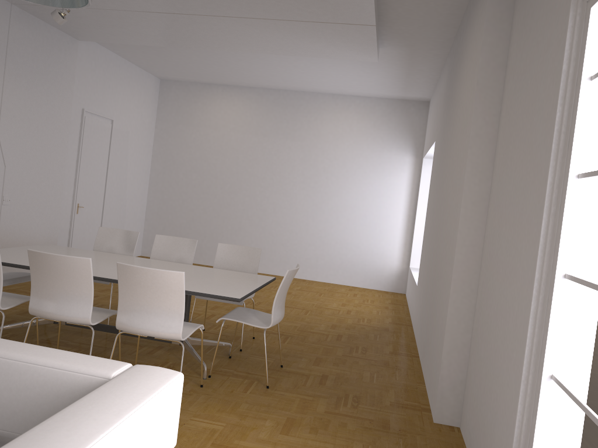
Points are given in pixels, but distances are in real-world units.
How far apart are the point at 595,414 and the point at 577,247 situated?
2.07 ft

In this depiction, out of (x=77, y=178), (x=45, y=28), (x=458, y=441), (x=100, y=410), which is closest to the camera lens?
(x=100, y=410)

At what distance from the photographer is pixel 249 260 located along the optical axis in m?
5.34

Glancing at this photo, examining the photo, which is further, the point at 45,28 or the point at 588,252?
the point at 45,28

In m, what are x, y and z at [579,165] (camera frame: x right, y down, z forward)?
(1.12, -0.19, 2.07)

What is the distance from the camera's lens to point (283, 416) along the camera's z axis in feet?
11.6

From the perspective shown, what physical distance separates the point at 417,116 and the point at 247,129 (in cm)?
318

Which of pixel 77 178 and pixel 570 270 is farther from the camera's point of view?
pixel 77 178

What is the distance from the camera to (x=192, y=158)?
10071 millimetres

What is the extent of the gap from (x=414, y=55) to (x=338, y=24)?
5.61 feet

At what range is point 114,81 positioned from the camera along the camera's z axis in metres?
8.56

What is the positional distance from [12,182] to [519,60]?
5.79m

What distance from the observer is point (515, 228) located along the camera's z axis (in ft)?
9.16

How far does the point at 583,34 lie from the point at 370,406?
9.45ft

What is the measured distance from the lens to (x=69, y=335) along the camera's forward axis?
4726mm

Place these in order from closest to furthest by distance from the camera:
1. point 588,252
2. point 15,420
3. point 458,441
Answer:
1. point 15,420
2. point 588,252
3. point 458,441

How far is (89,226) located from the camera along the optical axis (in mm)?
8320

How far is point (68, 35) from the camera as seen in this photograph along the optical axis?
7016 millimetres

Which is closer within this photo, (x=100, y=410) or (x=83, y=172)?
(x=100, y=410)

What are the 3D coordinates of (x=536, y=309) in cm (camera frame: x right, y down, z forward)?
(101, 41, 221)

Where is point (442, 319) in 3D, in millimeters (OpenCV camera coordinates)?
(1085, 801, 3902)

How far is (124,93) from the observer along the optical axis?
8925 mm

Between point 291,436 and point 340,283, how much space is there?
21.0ft
